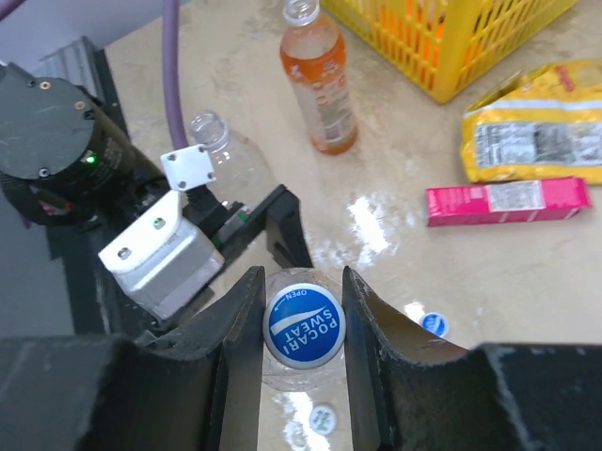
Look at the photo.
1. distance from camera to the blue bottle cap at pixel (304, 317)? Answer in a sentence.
The distance between the lens and the blue bottle cap at pixel (304, 317) is 11.9 centimeters.
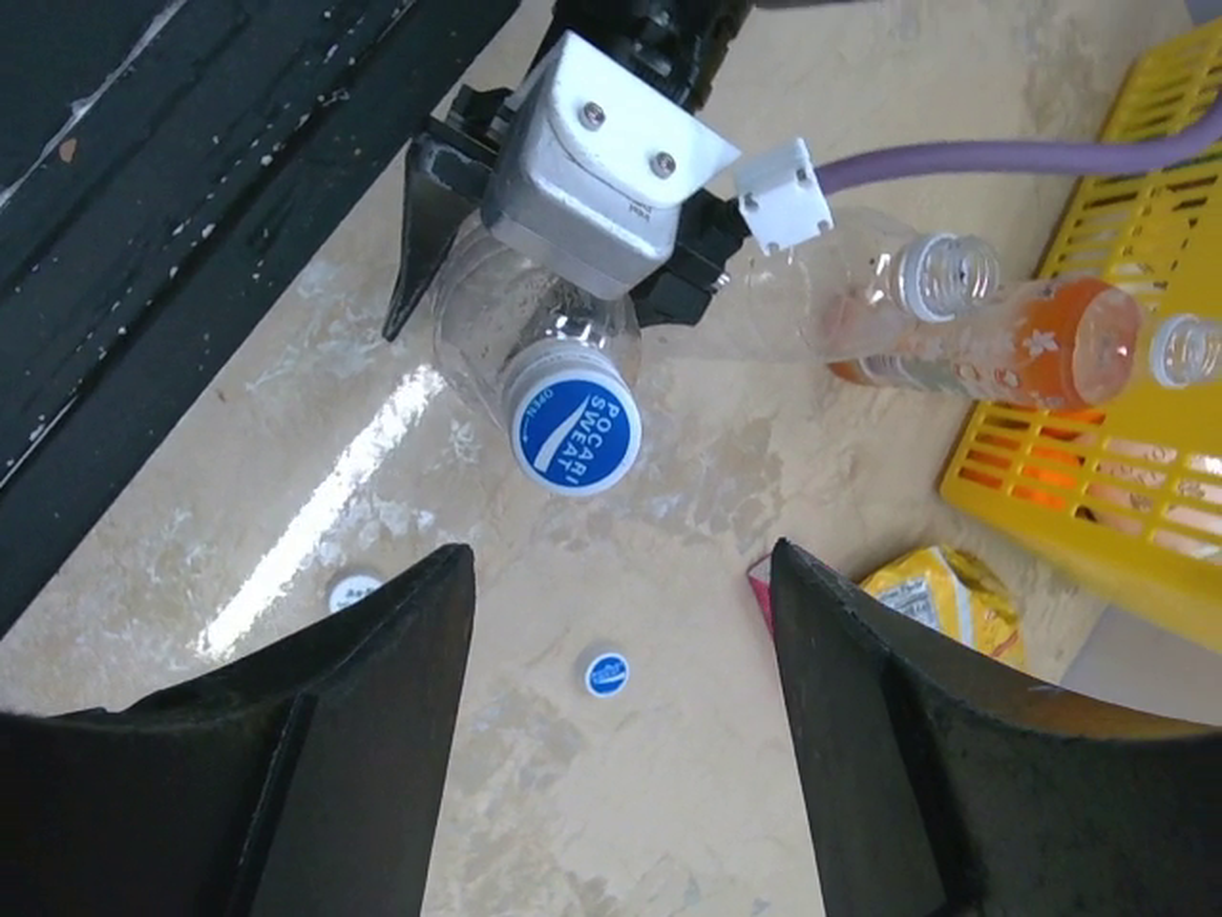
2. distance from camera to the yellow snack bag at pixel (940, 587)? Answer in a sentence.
The distance between the lens and the yellow snack bag at pixel (940, 587) is 53.1 centimeters.
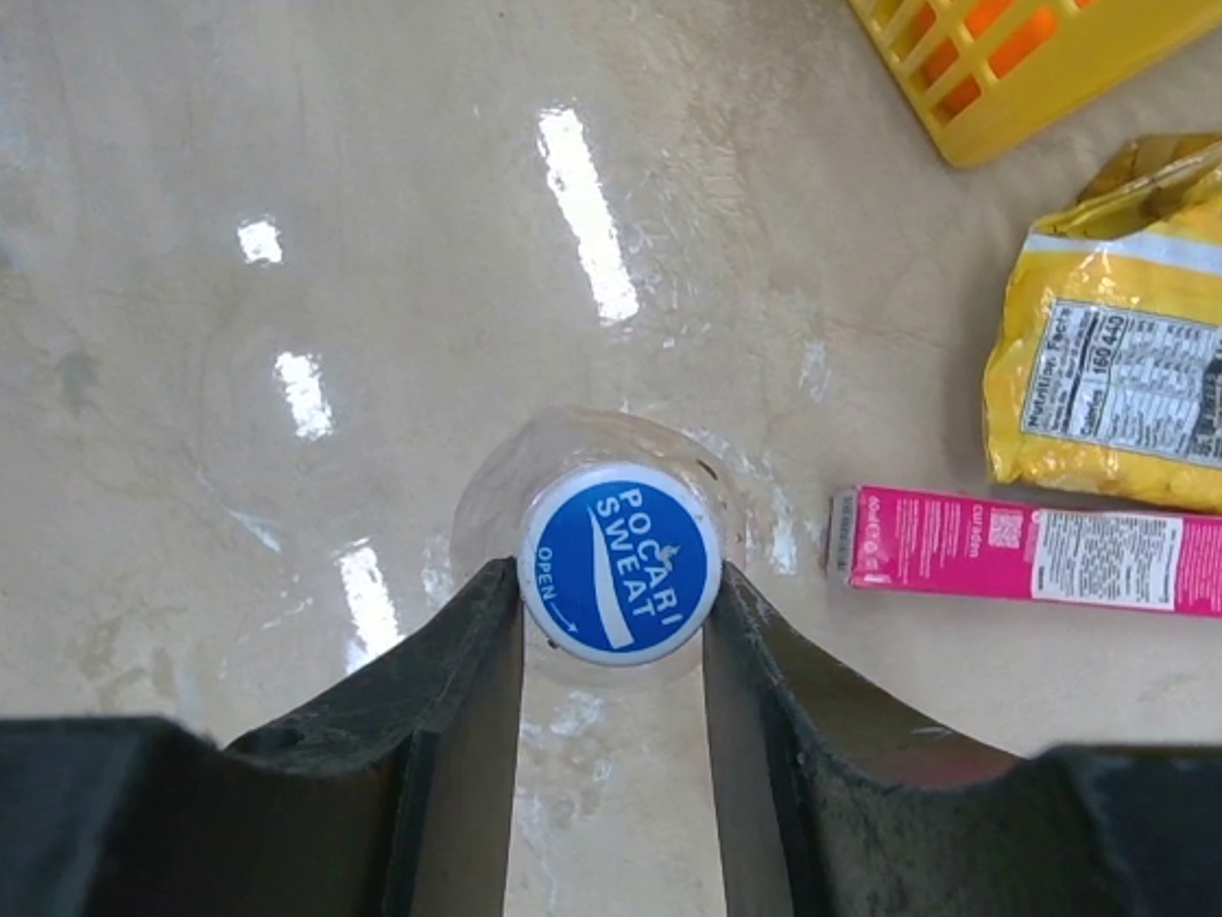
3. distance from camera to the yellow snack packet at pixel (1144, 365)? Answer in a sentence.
The distance between the lens and the yellow snack packet at pixel (1144, 365) is 30.8 centimeters.
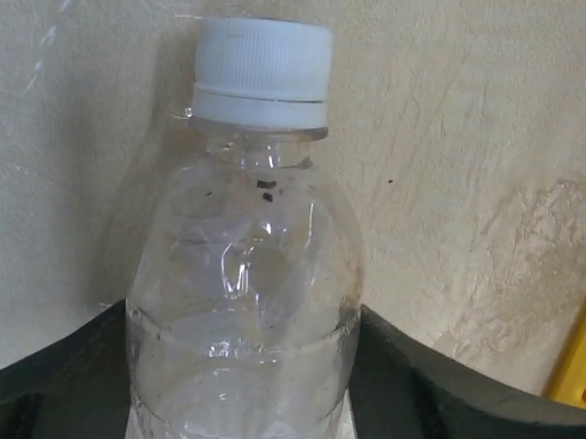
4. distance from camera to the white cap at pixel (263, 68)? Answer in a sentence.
The distance between the lens and the white cap at pixel (263, 68) is 9.6 centimeters.
